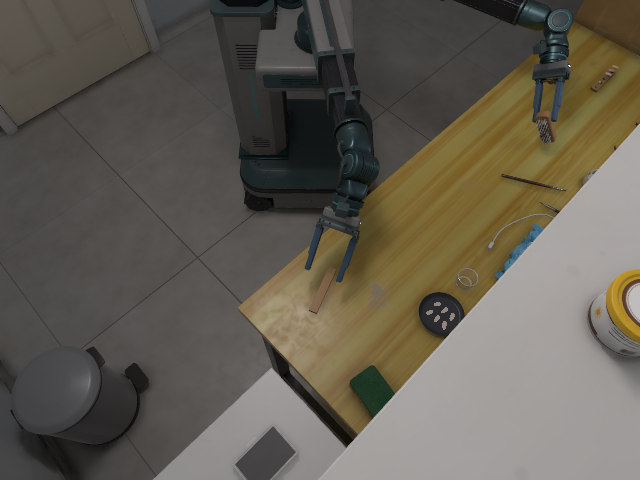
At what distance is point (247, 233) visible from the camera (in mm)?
2016

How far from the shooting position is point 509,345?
432mm

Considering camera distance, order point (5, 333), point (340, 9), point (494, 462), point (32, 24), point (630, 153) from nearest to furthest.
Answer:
point (494, 462) < point (630, 153) < point (340, 9) < point (5, 333) < point (32, 24)

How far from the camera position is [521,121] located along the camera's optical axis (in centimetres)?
134.9

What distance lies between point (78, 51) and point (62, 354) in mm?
1596

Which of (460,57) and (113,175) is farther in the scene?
(460,57)

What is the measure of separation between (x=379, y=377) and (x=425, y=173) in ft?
1.88

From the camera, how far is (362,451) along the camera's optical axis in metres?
0.39

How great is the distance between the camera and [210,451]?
2.860 ft

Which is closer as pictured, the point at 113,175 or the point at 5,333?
the point at 5,333

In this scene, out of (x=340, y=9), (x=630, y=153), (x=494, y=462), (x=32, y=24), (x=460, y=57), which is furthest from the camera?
(x=460, y=57)

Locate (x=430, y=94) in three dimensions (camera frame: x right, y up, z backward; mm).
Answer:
(574, 756, -2419)

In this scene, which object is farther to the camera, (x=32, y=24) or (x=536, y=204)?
(x=32, y=24)

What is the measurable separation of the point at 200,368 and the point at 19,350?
698 millimetres

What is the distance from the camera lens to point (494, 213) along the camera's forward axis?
47.15 inches

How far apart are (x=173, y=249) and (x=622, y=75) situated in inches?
68.42

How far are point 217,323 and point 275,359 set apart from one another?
21.53 inches

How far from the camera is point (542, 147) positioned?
4.274 feet

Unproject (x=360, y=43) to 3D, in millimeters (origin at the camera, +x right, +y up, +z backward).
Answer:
(227, 1100, -2606)

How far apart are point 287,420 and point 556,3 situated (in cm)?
297.4

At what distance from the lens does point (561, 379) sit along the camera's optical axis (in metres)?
0.42

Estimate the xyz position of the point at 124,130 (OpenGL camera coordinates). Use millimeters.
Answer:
(-964, 540, -2294)

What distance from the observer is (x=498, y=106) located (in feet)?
4.52
